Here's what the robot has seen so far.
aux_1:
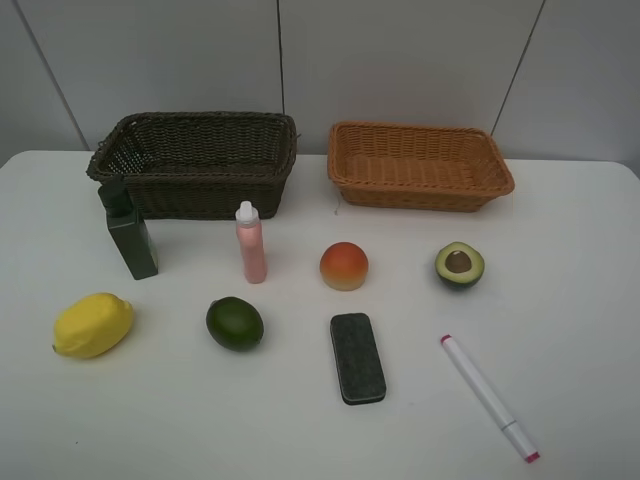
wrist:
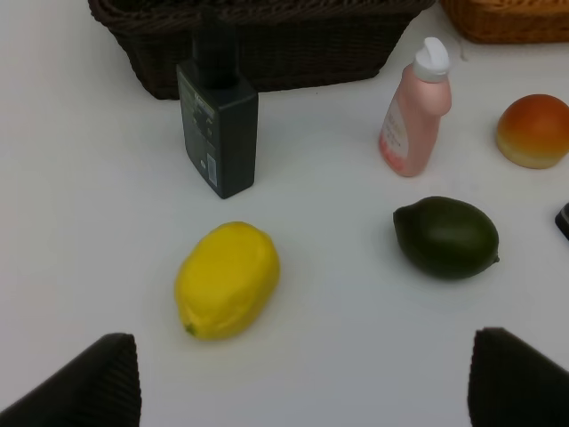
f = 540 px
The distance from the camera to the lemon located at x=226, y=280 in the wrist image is three hundred fifty-six millimetres.
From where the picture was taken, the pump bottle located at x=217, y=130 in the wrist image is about three hundred ninety-two millimetres away.
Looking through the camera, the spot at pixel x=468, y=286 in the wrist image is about four hundred eighteen millimetres away.
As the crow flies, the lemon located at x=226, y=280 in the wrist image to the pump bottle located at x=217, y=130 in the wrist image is one hundred eleven millimetres.
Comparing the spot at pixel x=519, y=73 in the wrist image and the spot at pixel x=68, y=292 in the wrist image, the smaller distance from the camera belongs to the spot at pixel x=68, y=292 in the wrist image.
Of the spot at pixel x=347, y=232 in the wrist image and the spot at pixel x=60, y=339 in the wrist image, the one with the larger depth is the spot at pixel x=347, y=232 in the wrist image.
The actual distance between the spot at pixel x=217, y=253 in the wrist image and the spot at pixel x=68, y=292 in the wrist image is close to one hundred nineteen millimetres.
